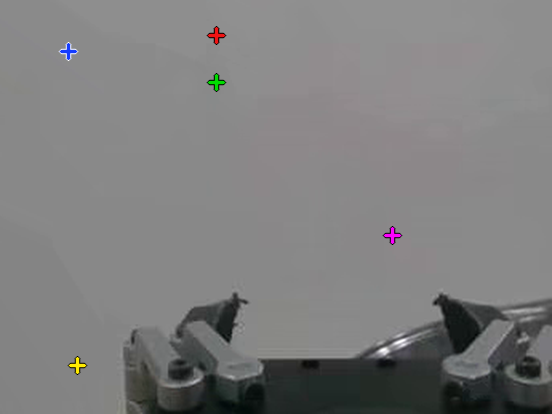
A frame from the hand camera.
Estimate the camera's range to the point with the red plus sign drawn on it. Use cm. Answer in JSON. {"estimate_cm": 67.9}
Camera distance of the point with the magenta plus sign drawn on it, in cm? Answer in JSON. {"estimate_cm": 71.6}
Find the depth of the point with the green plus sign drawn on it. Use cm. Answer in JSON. {"estimate_cm": 68.3}
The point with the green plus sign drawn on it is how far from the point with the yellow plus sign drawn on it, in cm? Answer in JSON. {"estimate_cm": 40.2}
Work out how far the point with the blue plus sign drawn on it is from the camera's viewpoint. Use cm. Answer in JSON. {"estimate_cm": 66.2}
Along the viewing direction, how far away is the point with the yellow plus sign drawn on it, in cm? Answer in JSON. {"estimate_cm": 69.1}
